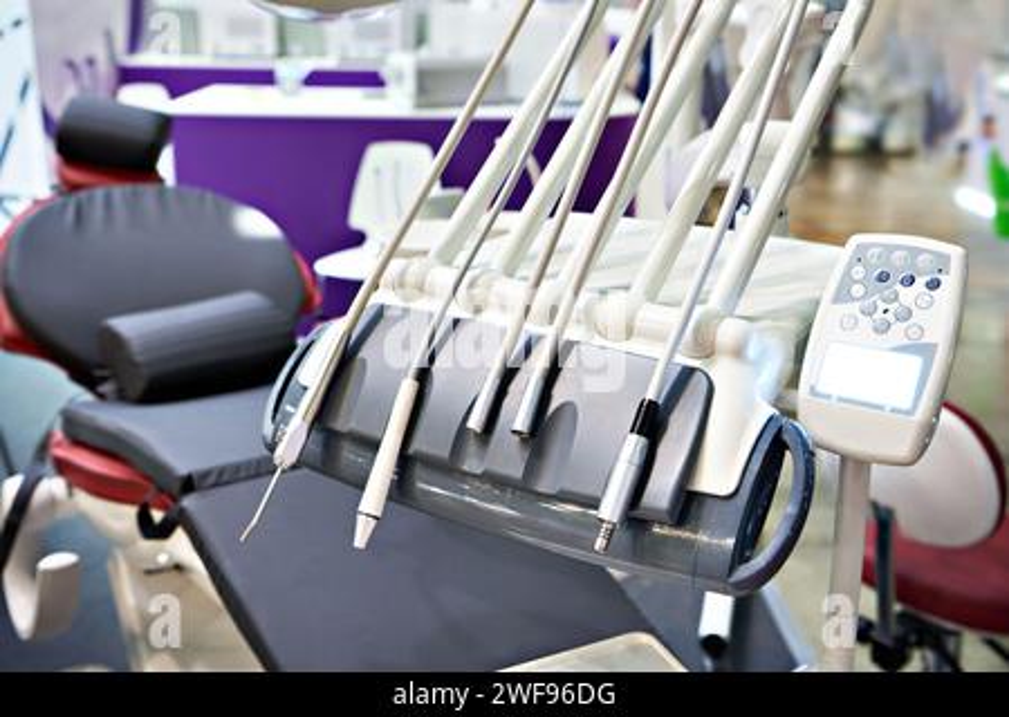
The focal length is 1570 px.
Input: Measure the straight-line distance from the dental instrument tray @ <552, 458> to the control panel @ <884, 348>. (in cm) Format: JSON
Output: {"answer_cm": 31.5}
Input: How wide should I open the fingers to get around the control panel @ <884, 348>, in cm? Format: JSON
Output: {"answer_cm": 12.6}
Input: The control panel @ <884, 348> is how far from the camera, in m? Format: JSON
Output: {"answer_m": 1.417}
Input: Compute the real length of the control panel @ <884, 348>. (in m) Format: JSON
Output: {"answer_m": 0.204}
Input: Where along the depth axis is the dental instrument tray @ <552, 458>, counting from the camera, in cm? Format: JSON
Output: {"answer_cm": 141.5}
